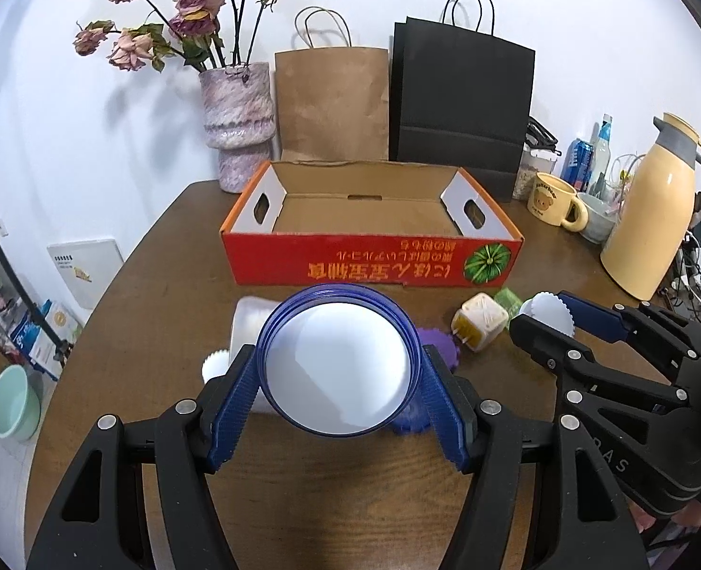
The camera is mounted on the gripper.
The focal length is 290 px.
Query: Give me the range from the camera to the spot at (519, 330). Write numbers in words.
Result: Fourteen centimetres
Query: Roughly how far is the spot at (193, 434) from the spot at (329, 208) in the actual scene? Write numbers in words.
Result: Forty-two centimetres
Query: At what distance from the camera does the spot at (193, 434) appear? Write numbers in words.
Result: Six centimetres
